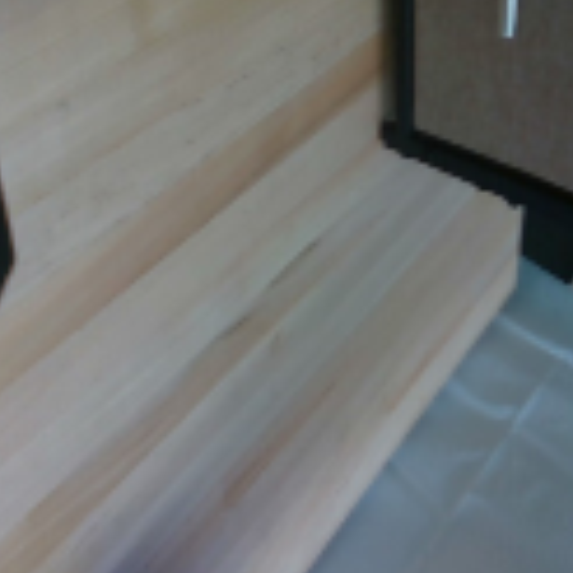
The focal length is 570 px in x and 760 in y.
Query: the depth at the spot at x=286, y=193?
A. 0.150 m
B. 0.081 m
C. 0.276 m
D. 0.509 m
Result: D
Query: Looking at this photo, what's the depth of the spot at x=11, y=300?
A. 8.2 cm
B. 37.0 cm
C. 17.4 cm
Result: B
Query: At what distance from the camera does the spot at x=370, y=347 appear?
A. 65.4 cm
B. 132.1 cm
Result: A
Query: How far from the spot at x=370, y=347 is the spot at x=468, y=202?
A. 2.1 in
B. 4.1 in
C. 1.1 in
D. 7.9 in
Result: D
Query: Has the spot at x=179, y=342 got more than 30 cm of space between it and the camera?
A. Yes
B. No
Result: A
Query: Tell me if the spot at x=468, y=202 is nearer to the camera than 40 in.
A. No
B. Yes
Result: B
